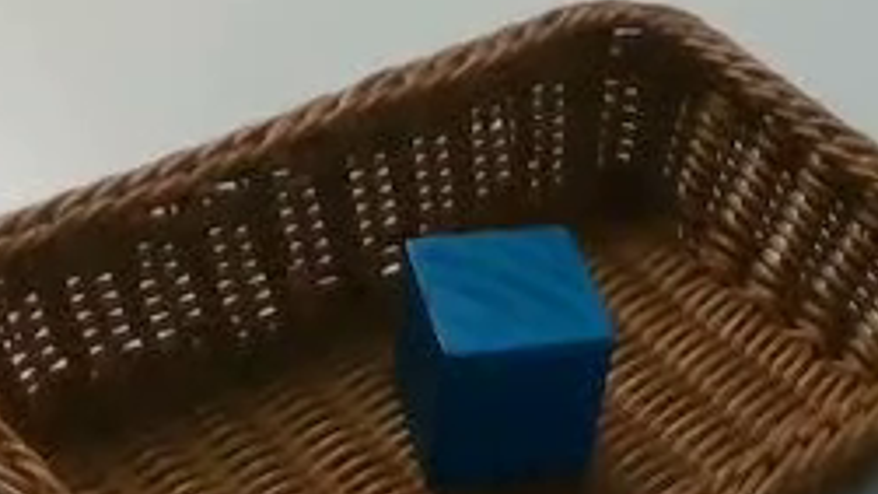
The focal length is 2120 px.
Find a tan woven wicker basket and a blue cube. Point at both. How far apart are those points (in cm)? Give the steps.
Tan woven wicker basket: at (145, 355), depth ≈ 62.4 cm
Blue cube: at (501, 338), depth ≈ 57.8 cm
Offset across the image ≈ 10.5 cm
Depth offset = 62.4 − 57.8 = 4.6 cm
Distance = √(offset across the image² + depth offset²) = √(10.5² + 4.6²) = 11.5 cm
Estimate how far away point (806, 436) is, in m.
0.561
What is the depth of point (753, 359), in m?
0.669
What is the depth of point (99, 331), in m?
0.611
